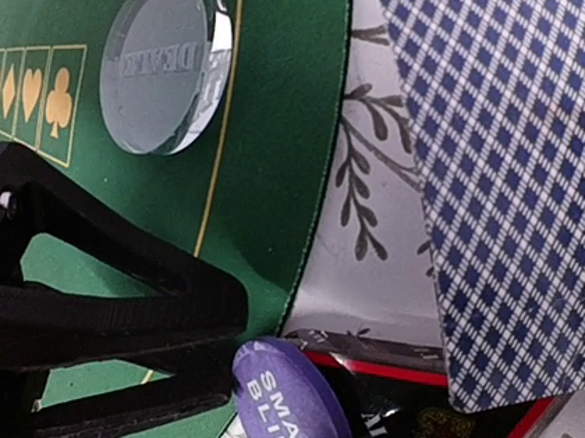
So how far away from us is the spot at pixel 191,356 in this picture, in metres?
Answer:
0.132 metres
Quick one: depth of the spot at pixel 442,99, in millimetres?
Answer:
65 millimetres
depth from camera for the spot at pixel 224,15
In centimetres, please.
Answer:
12.7 centimetres
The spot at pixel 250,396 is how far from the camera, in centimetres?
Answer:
12.0 centimetres
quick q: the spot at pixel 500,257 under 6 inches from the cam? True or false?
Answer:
true
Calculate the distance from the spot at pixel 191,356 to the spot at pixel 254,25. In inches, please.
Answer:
3.7 inches
